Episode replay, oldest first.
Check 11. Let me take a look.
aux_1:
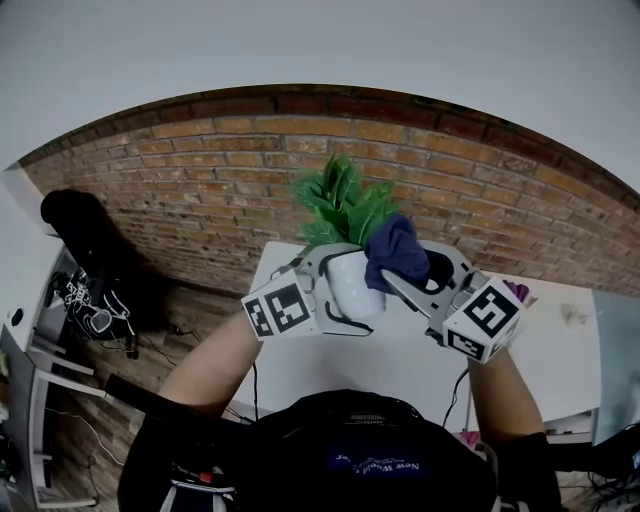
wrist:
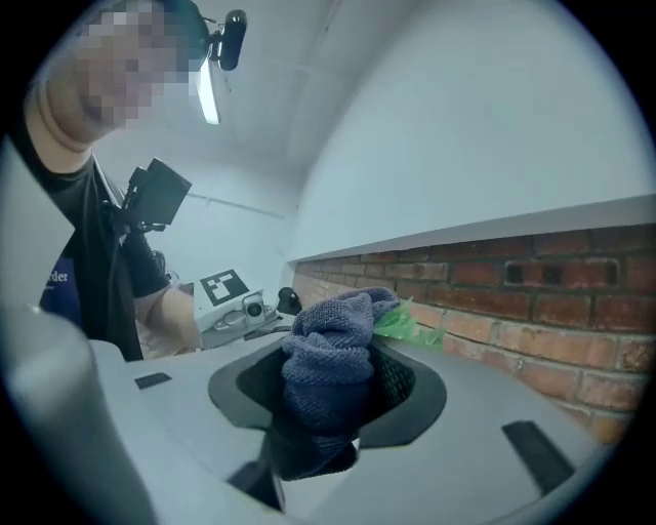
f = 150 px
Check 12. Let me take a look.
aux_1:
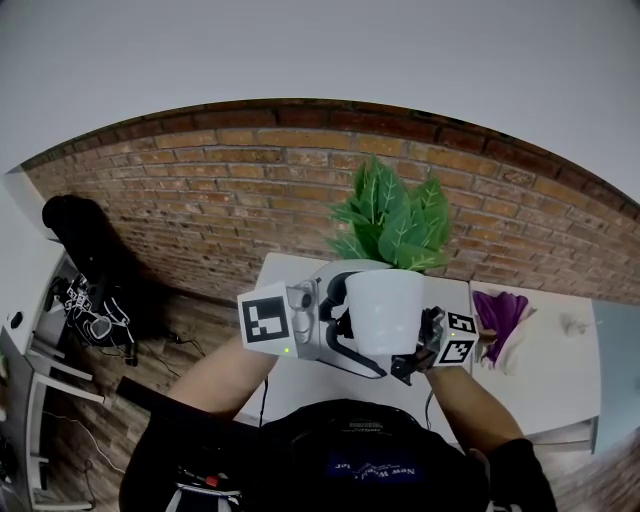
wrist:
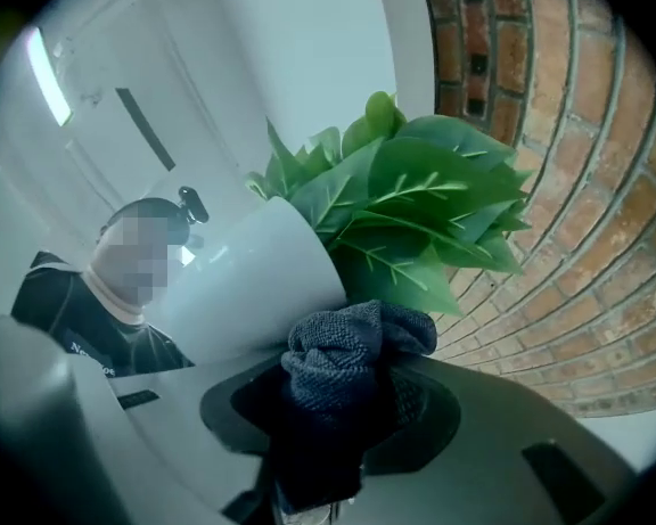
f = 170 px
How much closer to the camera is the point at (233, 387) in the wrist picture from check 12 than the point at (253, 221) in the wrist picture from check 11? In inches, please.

89.9

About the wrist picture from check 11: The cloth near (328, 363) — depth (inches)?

2.9

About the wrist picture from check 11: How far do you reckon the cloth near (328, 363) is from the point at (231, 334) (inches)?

6.3

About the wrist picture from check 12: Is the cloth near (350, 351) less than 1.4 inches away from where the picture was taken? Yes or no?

No.

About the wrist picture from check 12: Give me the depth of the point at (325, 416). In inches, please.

2.7

